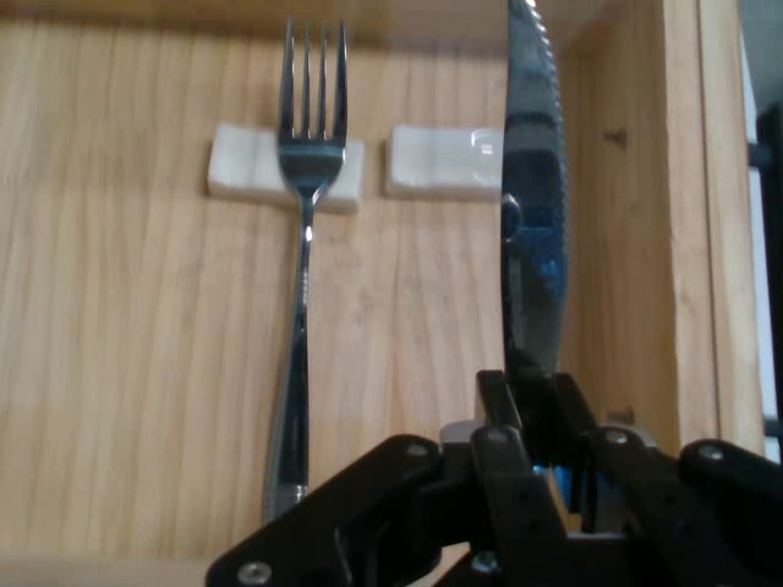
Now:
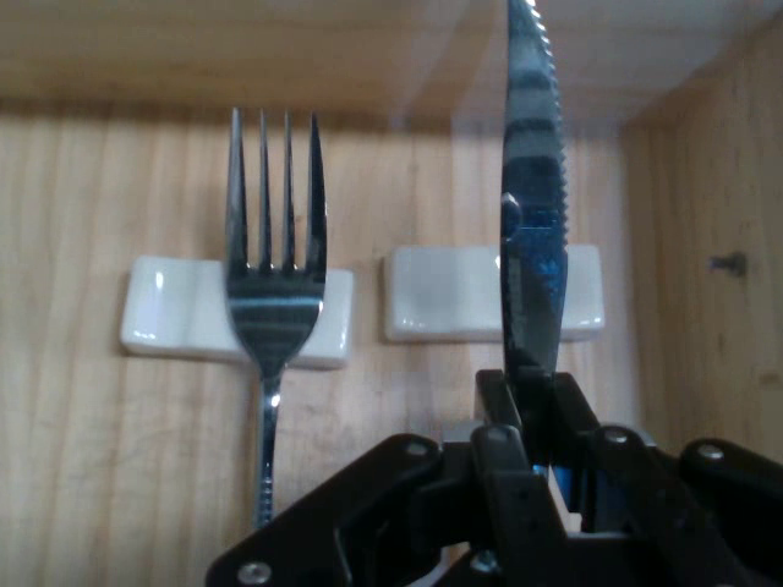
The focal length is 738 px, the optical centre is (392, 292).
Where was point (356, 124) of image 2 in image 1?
[370, 44]
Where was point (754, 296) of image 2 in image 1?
[631, 161]
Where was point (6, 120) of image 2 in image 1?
[122, 32]
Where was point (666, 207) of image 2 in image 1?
[587, 110]
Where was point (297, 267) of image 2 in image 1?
[326, 137]
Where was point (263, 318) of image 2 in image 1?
[303, 169]
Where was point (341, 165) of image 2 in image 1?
[359, 73]
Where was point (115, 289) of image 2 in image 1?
[199, 152]
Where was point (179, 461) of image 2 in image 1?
[243, 267]
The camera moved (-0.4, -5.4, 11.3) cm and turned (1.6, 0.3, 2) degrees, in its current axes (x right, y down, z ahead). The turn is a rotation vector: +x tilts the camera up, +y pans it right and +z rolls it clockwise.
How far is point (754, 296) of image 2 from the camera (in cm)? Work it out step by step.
Same point in image 1: (631, 161)
Lens distortion: small
Without the rotation = (631, 161) rotated by (-1.6, -0.3, -2) degrees = (621, 174)
Shift in x = 621 − 754 = -133 px
Pixels from centre = 621 − 392 = 229 px
Depth = (focal length × move right − pixels from centre × move ahead) / shift = (738 × (-0.4) − 229 × 11.3) / (-133) = (-295.2 − 2587.7) / (-133) = -2882.9 / (-133) = 21.7 cm
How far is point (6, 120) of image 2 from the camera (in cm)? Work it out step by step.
Same point in image 1: (122, 32)
Lens distortion: small
Without the rotation = (122, 32) rotated by (-1.6, -0.3, -2) degrees = (112, 64)
Shift in x = 112 − 6 = 106 px
Pixels from centre = 112 − 392 = -280 px
Depth = (focal length × move right − pixels from centre × move ahead) / shift = (738 × (-0.4) − (-280) × 11.3) / 106 = (-295.2 − (-3164)) / 106 = 2868.8 / 106 = 27.1 cm
